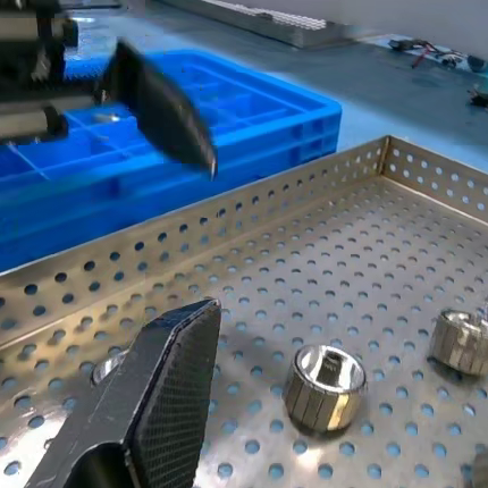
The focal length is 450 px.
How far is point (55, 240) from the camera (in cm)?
24.8
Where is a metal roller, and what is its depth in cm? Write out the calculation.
Position in the image: (325, 388)
Opposite edges: (311, 429), (337, 350)
Apparent size = √((337 - 311)² + (429 - 350)²) = 83 px
True size ≈ 3.8 cm
Distance from the camera = focal length × true size / apparent size = 450 × 3.8 / 83 = 20.6 cm
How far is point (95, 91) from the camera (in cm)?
19.4
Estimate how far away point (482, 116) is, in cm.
62.1
